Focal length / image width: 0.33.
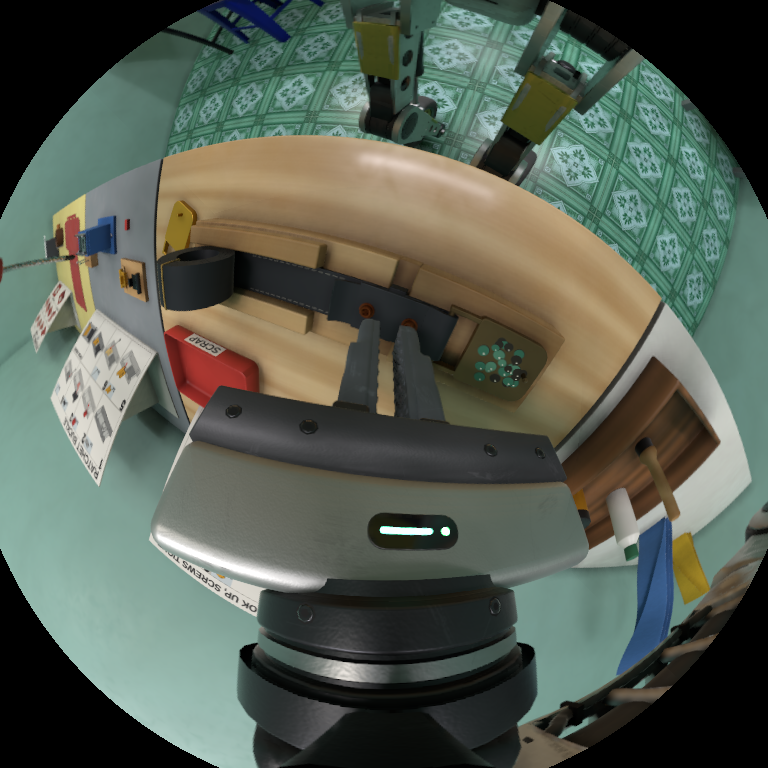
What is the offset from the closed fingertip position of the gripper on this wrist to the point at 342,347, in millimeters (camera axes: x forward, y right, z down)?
(93, -42, -8)

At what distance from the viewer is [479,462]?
6.2 cm

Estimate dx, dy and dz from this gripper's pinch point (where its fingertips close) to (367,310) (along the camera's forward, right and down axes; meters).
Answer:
(0.022, -0.013, -0.023)

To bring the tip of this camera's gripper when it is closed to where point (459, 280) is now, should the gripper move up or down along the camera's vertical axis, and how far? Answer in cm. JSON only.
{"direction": "up", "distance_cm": 4.7}

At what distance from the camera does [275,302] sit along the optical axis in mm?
188

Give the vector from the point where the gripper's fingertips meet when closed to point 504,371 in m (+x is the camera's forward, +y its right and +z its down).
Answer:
(0.024, 0.089, 0.019)

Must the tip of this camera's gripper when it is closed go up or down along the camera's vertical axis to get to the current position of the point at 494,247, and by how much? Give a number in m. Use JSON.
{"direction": "up", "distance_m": 0.075}

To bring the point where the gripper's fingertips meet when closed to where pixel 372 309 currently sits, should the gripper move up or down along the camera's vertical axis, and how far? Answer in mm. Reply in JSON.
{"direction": "up", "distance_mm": 24}

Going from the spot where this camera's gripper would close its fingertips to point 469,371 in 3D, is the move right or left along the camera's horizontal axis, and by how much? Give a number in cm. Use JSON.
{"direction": "right", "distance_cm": 6.3}

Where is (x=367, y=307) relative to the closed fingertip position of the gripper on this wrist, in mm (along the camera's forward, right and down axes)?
(18, -13, -24)

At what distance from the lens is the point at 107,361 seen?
0.31 metres

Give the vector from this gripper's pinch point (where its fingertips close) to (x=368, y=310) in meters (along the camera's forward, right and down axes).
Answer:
(0.019, -0.012, -0.022)

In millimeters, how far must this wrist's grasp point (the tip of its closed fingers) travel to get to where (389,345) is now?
55

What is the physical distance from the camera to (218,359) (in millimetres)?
261

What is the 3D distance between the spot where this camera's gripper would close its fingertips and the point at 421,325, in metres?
0.04

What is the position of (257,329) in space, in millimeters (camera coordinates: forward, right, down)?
(257, -143, -62)

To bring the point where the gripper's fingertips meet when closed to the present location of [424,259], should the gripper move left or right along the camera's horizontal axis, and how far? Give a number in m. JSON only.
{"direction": "right", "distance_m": 0.030}
